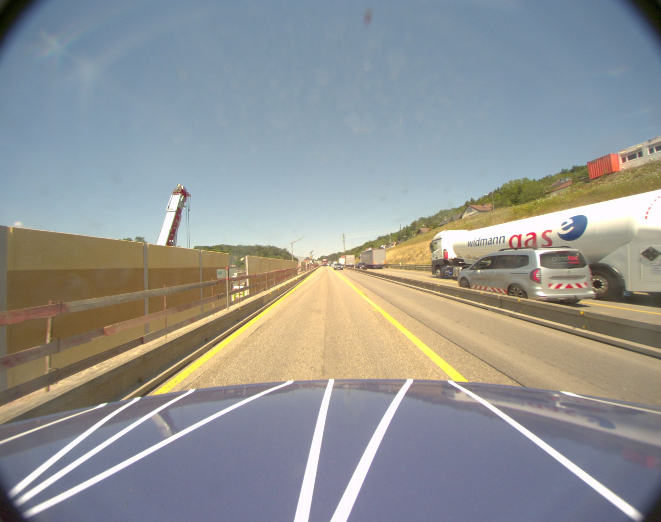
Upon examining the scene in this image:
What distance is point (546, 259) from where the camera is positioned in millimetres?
6455

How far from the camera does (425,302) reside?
8788 millimetres

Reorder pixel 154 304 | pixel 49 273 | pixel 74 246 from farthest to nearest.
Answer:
pixel 74 246, pixel 49 273, pixel 154 304

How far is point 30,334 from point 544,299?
10001 mm

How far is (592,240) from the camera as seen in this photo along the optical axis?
7.82 meters

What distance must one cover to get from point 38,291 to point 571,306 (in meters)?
15.0

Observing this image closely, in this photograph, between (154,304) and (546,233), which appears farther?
(546,233)

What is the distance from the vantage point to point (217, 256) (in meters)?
18.9

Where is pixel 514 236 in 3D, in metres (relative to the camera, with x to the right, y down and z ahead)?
(8.73, -1.31, 11.10)

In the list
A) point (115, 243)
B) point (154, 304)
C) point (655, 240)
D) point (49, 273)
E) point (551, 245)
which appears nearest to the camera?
point (154, 304)

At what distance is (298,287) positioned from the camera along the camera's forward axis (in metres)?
16.0

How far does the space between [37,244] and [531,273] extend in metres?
14.9

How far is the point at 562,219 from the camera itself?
9107 millimetres

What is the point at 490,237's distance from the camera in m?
12.8

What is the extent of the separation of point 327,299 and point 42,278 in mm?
9430

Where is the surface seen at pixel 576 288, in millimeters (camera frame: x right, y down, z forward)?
(6156, 613, 5826)

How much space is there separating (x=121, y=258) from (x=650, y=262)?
60.1 ft

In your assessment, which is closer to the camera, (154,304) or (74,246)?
(154,304)

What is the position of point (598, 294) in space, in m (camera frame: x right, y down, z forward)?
(6.71, 0.78, 5.84)

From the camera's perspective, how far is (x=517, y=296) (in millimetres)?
7366

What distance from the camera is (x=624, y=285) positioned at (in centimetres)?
702

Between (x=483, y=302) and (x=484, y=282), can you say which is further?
(x=484, y=282)

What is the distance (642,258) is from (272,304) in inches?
458
